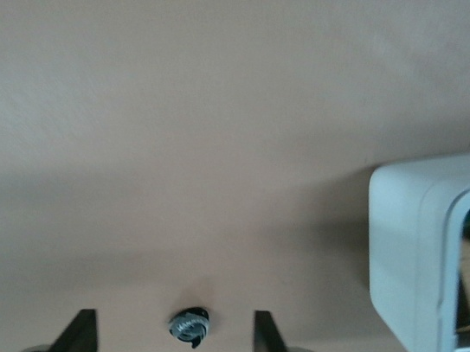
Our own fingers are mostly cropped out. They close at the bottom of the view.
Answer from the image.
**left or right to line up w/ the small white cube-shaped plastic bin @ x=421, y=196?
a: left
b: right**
b

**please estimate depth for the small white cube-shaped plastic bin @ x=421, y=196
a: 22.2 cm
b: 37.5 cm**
a

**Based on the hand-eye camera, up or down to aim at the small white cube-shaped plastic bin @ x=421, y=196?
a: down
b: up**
b

